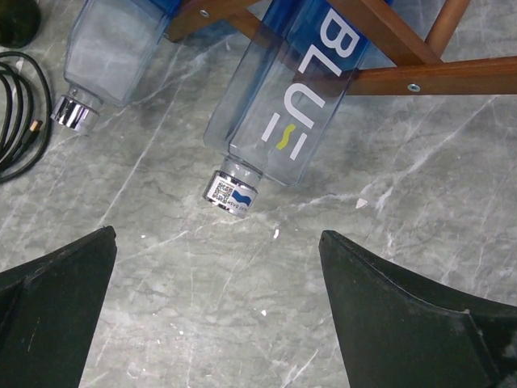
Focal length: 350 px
If you kept only the pixel columns with index below width / 2, would the silver cap at <73, 115> still be visible? -> Yes
Were the photo reflected across its vertical midline, where would the wine bottle at <2, 19> end up, right or left? -> Right
Would packing the silver cap at <73, 115> away shrink the tally of items left of the gripper in the camera's view? -> Yes
